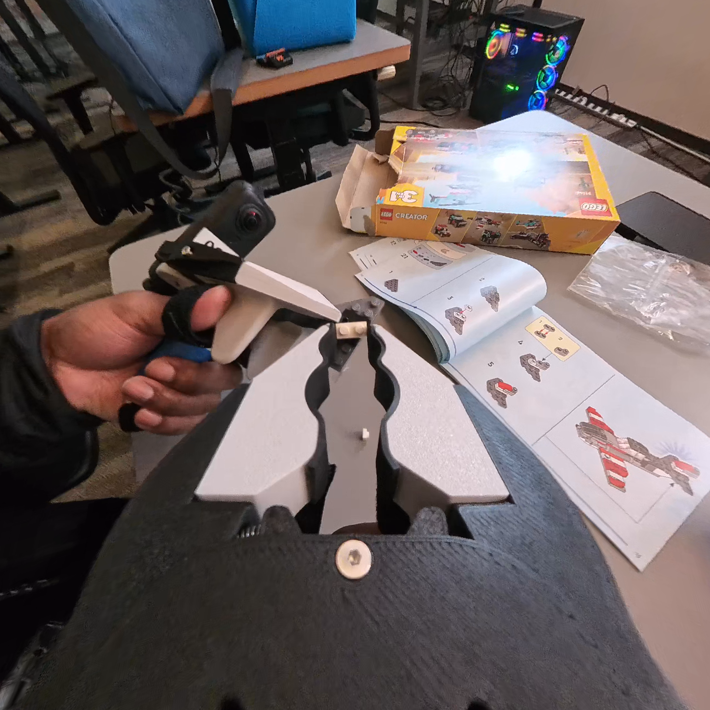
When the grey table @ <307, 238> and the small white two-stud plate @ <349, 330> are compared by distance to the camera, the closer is the small white two-stud plate.
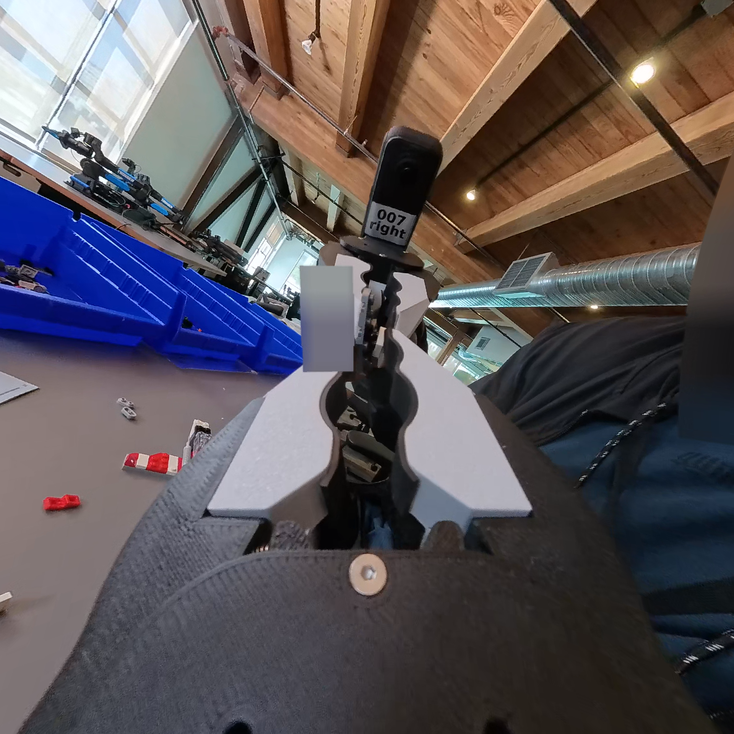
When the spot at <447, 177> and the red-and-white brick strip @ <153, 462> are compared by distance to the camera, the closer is the red-and-white brick strip @ <153, 462>.
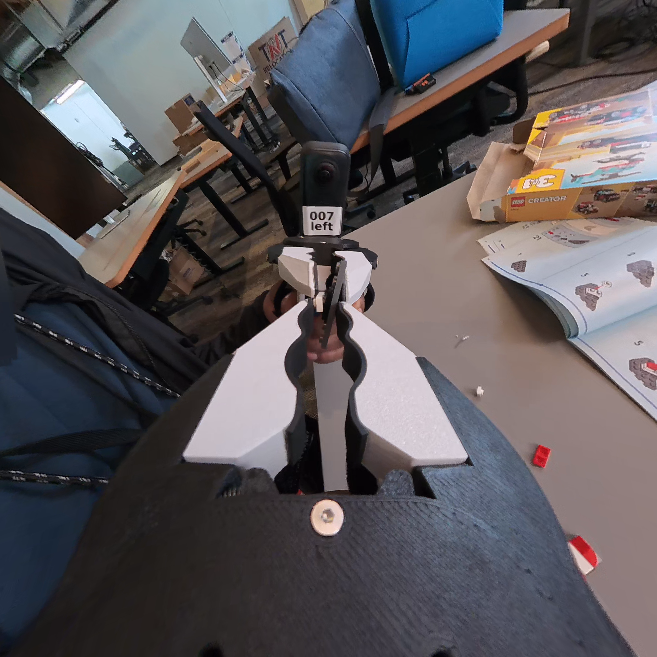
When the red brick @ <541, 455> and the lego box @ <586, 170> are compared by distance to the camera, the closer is the red brick.
